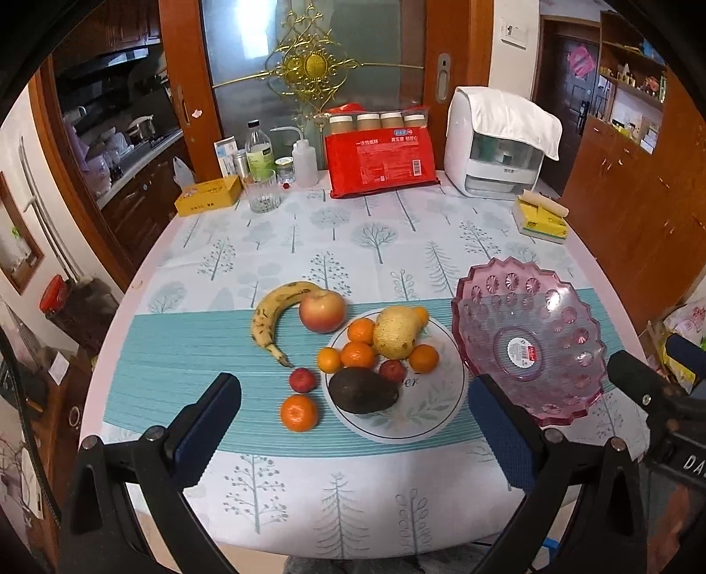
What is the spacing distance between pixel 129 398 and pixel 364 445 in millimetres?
386

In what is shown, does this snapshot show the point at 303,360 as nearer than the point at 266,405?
No

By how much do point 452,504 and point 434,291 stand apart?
1.071ft

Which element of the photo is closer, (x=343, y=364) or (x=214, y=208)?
(x=343, y=364)

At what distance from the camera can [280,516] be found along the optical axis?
0.235 metres

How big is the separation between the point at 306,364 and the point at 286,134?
59.8cm

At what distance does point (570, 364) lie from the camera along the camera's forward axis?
1.010 ft

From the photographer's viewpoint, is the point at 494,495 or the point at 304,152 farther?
the point at 304,152

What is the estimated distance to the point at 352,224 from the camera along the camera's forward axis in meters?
0.562

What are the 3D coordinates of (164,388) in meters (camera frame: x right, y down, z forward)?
(-0.292, 0.139, 0.335)

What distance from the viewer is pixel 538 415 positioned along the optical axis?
24.2cm

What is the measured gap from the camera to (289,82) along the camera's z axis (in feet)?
1.803

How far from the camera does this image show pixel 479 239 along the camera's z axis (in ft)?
1.724

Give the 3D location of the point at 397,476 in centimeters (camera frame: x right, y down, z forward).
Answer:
(5.4, 20.8, 26.7)

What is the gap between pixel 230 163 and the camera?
675mm

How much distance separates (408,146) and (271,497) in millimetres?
735

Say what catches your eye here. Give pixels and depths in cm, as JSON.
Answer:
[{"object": "banana", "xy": [274, 314], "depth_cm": 39.5}, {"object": "white plate", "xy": [441, 420], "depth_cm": 30.8}]

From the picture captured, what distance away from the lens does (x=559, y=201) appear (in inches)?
69.80
